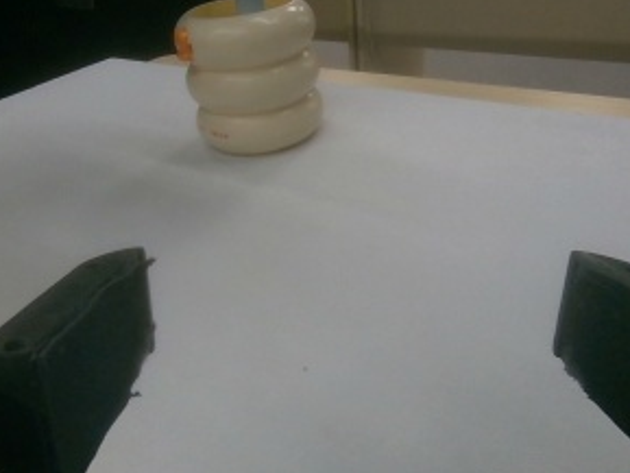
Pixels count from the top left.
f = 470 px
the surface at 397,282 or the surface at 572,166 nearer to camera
the surface at 397,282
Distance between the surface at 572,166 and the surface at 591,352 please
about 26.5 cm
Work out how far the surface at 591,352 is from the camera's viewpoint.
about 8.5 cm
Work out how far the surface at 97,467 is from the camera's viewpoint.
about 17.3 cm
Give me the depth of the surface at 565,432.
about 17.0 cm
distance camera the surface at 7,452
about 6.0 cm
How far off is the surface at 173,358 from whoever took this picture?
about 21.2 cm
